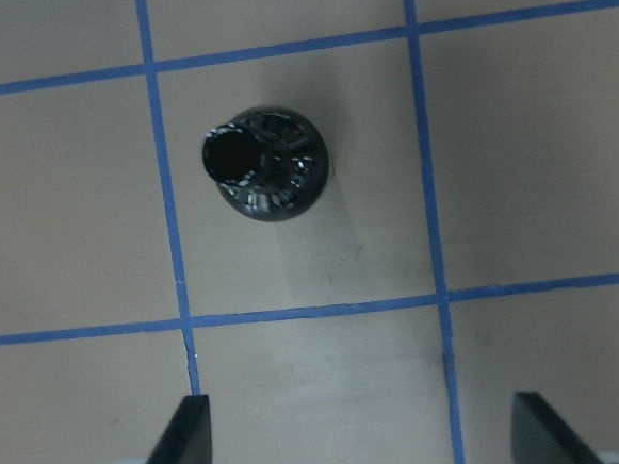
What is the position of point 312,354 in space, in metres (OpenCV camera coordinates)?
(0.003, 0.116, 0.466)

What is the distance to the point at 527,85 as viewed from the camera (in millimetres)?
427

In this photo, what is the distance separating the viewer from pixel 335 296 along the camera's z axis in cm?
45.9

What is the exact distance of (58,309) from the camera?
485 mm

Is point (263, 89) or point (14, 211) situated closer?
point (263, 89)

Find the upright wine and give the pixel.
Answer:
[261, 163]

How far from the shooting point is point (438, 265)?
448 millimetres

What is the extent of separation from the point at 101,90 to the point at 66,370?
27.4 cm

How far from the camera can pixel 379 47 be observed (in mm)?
435

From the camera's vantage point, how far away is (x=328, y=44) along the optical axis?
439 mm

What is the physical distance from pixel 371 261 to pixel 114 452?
31.8cm

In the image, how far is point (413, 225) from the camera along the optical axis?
447 millimetres

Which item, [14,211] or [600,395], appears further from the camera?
[14,211]

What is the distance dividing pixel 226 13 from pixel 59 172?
0.713ft

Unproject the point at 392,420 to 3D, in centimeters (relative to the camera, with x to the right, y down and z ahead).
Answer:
(7.8, 17.8, 46.5)

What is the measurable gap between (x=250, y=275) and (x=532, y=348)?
0.268 meters

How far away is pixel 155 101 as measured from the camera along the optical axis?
45.8 centimetres
